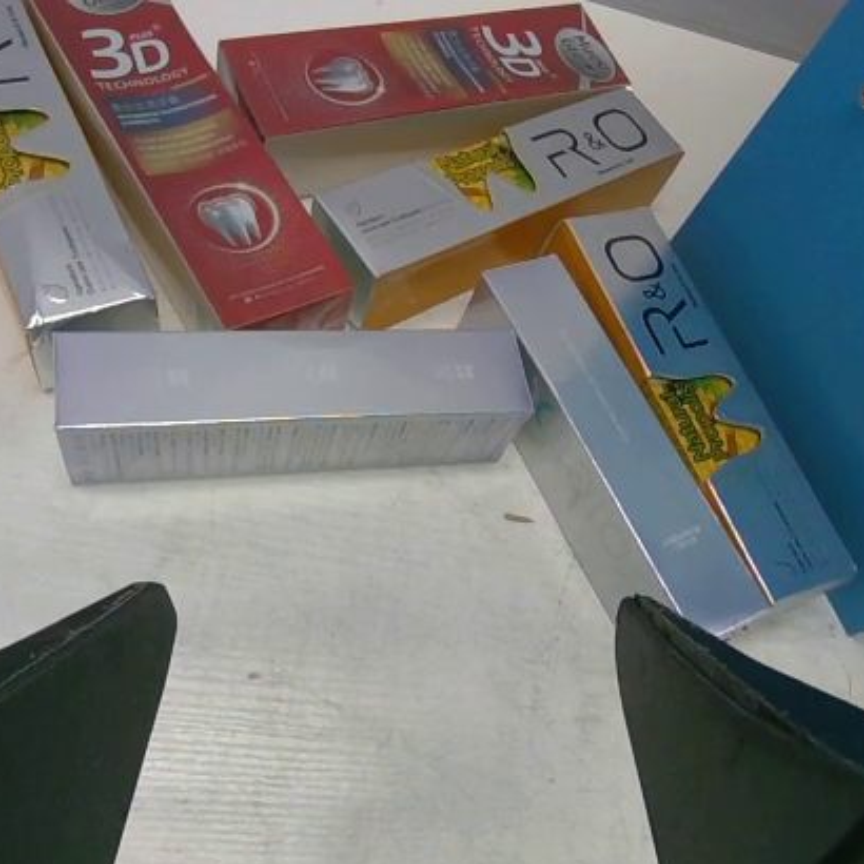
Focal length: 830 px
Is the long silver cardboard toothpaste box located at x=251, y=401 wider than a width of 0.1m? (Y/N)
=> N
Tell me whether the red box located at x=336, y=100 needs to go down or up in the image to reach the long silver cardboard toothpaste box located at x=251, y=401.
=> down
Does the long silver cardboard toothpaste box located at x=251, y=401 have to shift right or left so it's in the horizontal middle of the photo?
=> right
